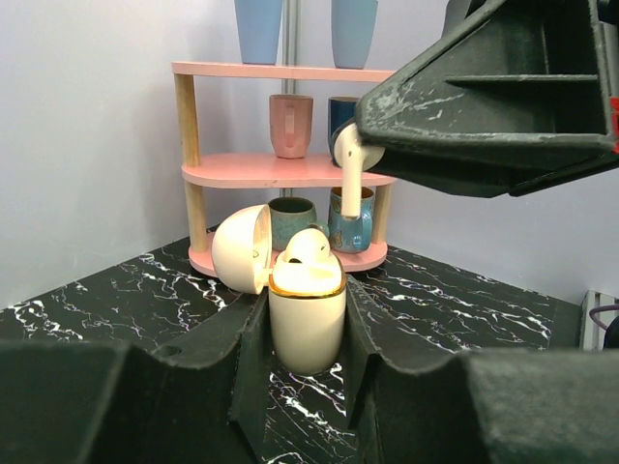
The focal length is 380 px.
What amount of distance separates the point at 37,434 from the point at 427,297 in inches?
26.93

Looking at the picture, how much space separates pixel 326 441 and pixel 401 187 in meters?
0.587

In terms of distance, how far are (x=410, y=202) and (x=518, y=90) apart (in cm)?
74.7

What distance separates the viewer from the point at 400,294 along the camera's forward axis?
67.3 centimetres

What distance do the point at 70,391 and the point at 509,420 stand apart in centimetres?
3.7

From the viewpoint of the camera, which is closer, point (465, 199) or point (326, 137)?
point (465, 199)

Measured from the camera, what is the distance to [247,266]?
0.324ft

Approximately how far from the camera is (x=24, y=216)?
56.9cm

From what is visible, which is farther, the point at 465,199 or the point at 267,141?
the point at 267,141

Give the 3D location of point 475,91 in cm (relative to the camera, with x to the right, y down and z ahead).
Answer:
(5.3, -4.7, 12.1)

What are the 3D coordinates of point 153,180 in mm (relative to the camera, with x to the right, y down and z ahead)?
(-307, -108, 731)

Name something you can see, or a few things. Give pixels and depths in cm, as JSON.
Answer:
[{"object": "lid", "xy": [240, 249], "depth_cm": 9.9}, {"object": "table", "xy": [98, 301], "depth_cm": 61.3}, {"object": "charging case", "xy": [308, 324], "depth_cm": 10.0}]

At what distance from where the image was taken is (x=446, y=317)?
0.618 metres

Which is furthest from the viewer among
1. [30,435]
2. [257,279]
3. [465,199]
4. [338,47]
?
[465,199]

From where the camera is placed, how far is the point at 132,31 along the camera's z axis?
0.615m

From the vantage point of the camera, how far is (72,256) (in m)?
0.647

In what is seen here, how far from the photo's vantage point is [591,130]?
0.119 meters

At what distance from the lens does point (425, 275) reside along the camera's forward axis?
734mm
